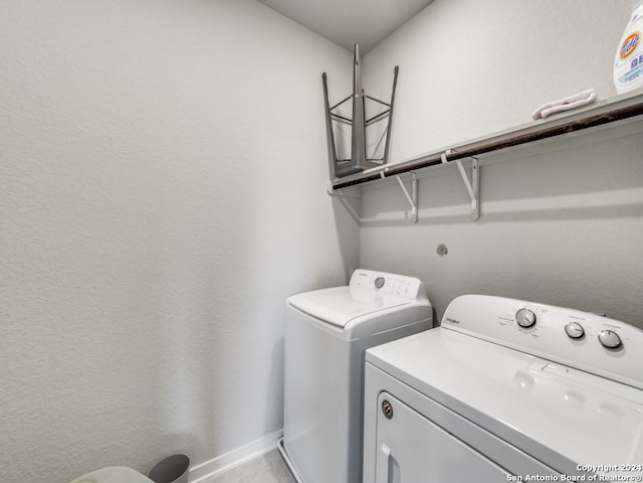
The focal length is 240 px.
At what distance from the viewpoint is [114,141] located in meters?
1.10

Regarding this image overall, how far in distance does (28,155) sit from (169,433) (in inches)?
54.4

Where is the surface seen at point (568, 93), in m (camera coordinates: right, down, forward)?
(1.01, -0.61, 0.99)

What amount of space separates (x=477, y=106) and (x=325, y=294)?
1.33 meters

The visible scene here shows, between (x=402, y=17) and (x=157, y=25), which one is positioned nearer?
(x=157, y=25)

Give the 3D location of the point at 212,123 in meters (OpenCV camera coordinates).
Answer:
(-0.60, -0.65, 1.35)

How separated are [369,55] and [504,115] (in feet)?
4.07

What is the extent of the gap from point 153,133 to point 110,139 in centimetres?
17

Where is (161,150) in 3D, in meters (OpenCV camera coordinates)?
(-0.80, -0.45, 1.21)

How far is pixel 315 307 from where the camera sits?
1.22 metres

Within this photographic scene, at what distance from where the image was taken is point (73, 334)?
1027 millimetres

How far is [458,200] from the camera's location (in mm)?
1350

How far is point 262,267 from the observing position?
59.6 inches

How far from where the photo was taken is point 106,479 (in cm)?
90

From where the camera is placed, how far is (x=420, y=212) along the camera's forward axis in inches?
60.7

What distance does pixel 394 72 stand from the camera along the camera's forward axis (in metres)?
1.71

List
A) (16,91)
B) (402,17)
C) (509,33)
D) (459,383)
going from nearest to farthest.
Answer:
(459,383)
(16,91)
(509,33)
(402,17)

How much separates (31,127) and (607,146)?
2221mm

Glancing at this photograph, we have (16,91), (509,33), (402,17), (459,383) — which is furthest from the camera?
(402,17)

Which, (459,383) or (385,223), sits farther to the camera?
(385,223)

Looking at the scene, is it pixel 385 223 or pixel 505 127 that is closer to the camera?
pixel 505 127

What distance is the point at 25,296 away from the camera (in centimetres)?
95

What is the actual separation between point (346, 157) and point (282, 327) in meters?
1.34
